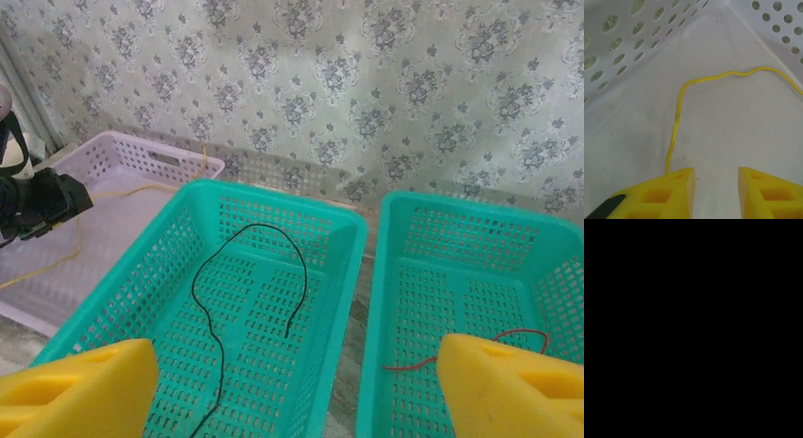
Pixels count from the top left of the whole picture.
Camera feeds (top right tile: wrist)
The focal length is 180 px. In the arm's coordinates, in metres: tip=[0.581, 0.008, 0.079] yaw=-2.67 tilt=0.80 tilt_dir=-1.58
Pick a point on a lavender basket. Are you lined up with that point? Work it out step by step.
Lavender basket: at (620, 45)
Going straight down, the gripper lands at: (688, 169)
Gap right in the image ≈ -0.053 m
Gap up in the image ≈ 0.064 m
Image right, in the arm's axes = (cos(yaw), sin(yaw)) = (cos(-2.67), sin(-2.67)) = (-0.891, -0.454)
Image up, in the arm's axes = (-sin(yaw), cos(yaw)) = (0.454, -0.891)
Move = gap right × image right + gap up × image up = -0.053 × (-0.891, -0.454) + 0.064 × (0.454, -0.891) = (0.076, -0.033) m
New position = tip + move = (0.581, 0.008) + (0.076, -0.033) = (0.657, -0.025) m
Length of the move = √(0.076² + (-0.033)²) = 0.083 m
Lined up (within 0.02 m)? 0.083 ≥ 0.02, so no
